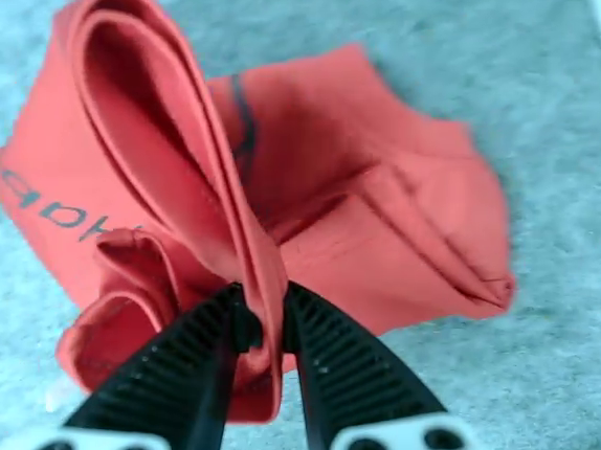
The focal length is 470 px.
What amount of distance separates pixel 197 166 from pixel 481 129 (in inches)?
5.03

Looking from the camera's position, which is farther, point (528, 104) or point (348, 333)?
point (528, 104)

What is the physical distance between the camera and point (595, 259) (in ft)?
0.721

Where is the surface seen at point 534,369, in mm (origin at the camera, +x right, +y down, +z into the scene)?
(114, 71, 239)

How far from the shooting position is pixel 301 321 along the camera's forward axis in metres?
0.106

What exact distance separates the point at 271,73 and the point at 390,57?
0.152 feet

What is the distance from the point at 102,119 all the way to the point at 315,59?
3.99 inches

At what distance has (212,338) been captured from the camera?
101 millimetres

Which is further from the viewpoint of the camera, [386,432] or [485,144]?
[485,144]

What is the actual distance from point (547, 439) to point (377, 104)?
0.652ft

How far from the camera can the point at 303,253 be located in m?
0.201

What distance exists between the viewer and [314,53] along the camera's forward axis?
183 mm

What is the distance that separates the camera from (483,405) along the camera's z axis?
0.246m

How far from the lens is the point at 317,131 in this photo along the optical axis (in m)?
0.190

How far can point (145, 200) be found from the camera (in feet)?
0.370

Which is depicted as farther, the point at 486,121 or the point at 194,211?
the point at 486,121

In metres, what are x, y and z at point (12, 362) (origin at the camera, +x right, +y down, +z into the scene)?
(-0.138, 0.066, 0.226)
